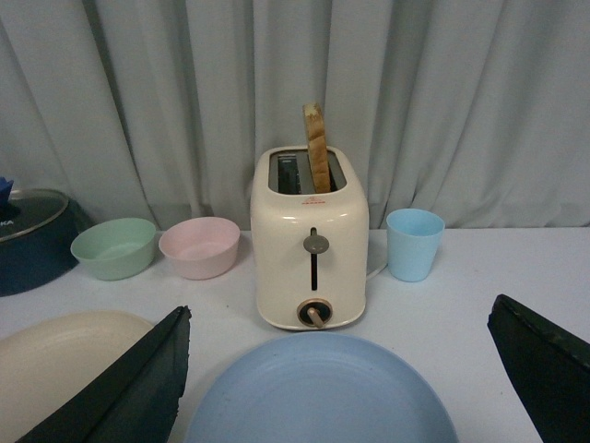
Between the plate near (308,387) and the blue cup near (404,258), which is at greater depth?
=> the blue cup
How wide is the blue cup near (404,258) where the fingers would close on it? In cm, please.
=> 6.1 cm
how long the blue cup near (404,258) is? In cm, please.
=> 9.8 cm
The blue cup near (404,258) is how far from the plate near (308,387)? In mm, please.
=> 210 mm
